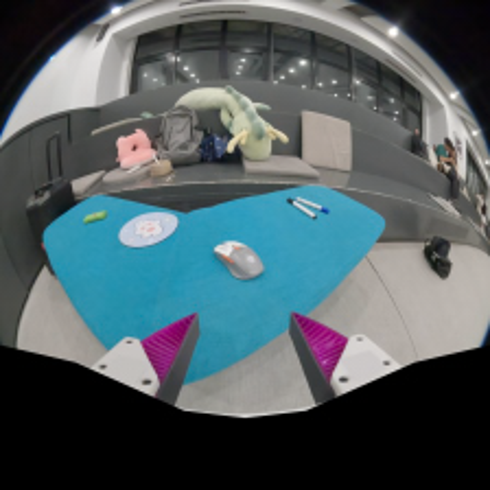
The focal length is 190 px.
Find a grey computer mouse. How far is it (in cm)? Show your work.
Pixel: (237, 259)
Edge pixels: (228, 270), (250, 248)
Apparent span = √((250 - 228)² + (270 - 248)²) = 31 px
Physical span ≈ 6.5 cm
Distance = focal length · physical span / apparent span = 190 · 6.5 / 31 = 39.8 cm
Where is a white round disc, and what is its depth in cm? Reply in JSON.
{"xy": [147, 228], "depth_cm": 53.8}
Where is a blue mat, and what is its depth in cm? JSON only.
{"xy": [197, 274], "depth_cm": 39.9}
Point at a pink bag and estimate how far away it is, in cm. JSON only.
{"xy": [136, 149], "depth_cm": 115.7}
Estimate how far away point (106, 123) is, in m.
1.33
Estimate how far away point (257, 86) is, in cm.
138.8
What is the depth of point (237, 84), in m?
1.36
